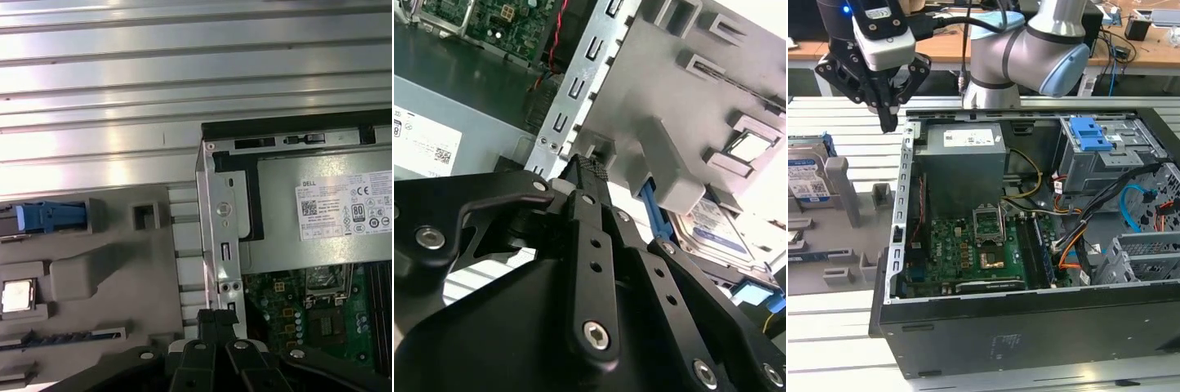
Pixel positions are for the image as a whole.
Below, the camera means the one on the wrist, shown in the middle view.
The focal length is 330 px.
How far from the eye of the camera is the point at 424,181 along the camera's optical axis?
0.082 m

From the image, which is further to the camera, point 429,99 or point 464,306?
point 429,99

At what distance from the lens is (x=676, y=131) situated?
369mm

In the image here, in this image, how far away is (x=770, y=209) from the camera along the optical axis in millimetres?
440

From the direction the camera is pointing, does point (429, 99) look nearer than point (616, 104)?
Yes

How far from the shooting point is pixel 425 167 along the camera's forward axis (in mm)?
215

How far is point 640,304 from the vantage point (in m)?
0.089

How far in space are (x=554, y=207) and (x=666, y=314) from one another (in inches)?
2.20

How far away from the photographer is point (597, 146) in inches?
14.47

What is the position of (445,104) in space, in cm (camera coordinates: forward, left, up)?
(19.3, 8.9, 5.7)

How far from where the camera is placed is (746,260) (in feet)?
0.985

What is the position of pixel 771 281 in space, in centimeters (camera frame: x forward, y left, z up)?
(29.1, -15.6, -7.4)

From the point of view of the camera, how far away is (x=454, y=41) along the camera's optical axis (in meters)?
0.285

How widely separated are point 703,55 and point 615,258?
0.950ft

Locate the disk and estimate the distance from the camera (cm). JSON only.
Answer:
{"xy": [720, 232], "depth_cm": 32.2}

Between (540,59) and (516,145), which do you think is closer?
(540,59)

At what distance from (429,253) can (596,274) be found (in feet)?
0.129

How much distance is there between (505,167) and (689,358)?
16.6 centimetres
